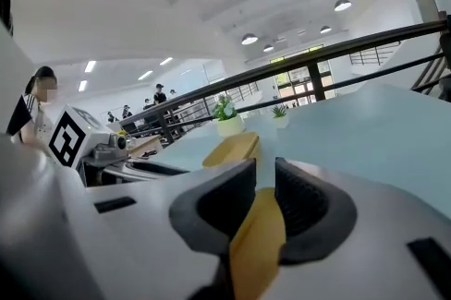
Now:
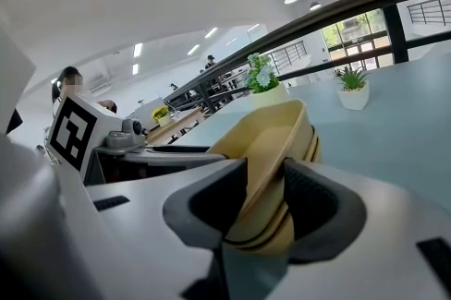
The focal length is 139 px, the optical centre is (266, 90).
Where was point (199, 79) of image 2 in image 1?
[163, 107]
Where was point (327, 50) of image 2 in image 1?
[277, 87]
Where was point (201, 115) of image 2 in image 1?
[158, 143]
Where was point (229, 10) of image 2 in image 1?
[190, 43]
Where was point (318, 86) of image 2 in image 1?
[266, 118]
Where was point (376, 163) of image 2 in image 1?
[287, 148]
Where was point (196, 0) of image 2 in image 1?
[160, 27]
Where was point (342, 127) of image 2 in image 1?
[273, 137]
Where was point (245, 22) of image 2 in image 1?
[203, 56]
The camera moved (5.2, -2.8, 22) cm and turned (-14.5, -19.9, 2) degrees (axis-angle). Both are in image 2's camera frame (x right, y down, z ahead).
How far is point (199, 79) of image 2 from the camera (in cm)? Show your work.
Match in image 1: (163, 107)
Lens distortion: too large to triangulate
Depth by eye ≈ 118.9 cm
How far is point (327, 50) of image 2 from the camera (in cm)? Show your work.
Match in image 1: (277, 87)
Lens distortion: small
With the camera's turn undone = (277, 87) rotated by (14.5, 19.9, -2) degrees = (330, 47)
Parallax in x = 330 - 327 = 3 px, too small to triangulate
Depth by eye ≈ 608.2 cm
